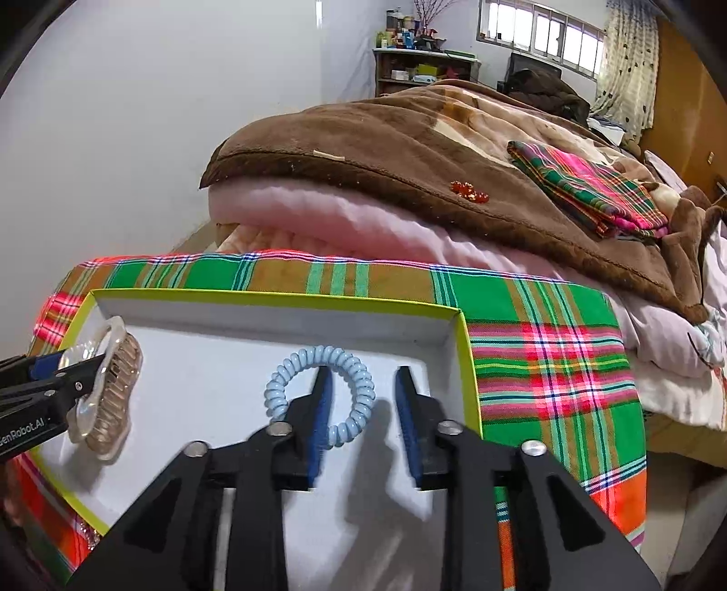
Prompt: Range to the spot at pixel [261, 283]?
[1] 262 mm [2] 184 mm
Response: 2

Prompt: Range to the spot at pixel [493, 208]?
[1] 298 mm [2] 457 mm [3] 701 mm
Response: 1

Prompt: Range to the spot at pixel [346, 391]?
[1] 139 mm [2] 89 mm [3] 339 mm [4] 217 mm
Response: 1

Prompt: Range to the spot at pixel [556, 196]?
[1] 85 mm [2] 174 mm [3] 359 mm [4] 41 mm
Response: 3

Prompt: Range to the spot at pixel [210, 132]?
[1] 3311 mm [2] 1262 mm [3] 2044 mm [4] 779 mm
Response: 4

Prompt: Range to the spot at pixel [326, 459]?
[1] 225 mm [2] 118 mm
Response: 2

